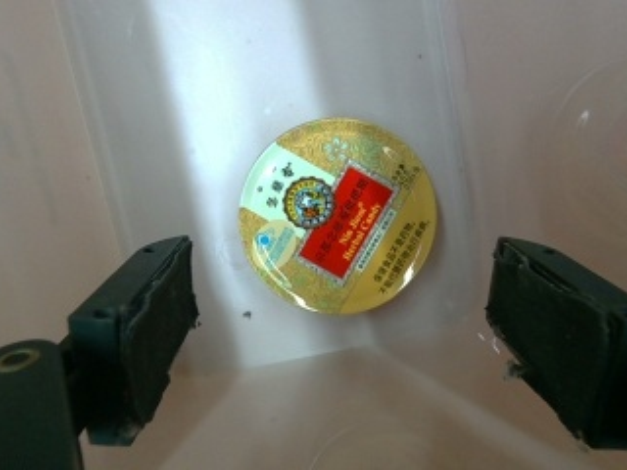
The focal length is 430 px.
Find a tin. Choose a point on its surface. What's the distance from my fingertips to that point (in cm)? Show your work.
Where the fingertips would meet: pixel (336, 259), depth ≈ 11.2 cm
Tin: pixel (337, 214), depth ≈ 14.9 cm
Ahead = object depth - fingertip depth = 14.9 - 11.2 = 3.7 cm
Right of the fingertips ≈ 0.3 cm
Down from the fingertips ≈ -1.3 cm
Distance = sqrt(ahead^2 + right^2 + down^2) = sqrt(3.7^2 + 0.3^2 + (-1.3)^2) = 3.9 cm
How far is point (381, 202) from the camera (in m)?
0.148
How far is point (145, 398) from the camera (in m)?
0.074
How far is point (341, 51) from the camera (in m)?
0.164
